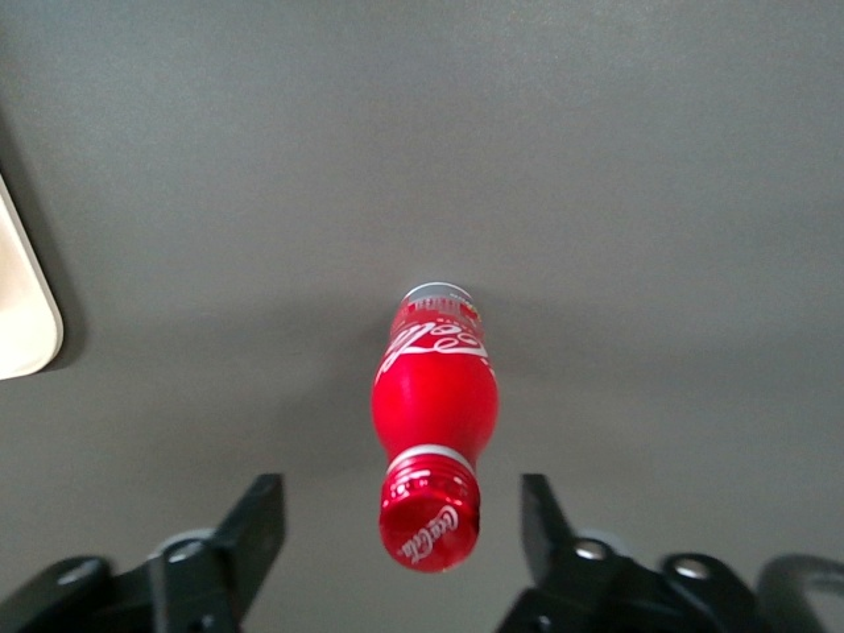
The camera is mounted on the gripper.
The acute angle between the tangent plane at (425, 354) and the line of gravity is 13°.
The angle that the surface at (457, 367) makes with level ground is 72°.
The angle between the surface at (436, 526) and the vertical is 86°.
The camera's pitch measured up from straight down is 16°.
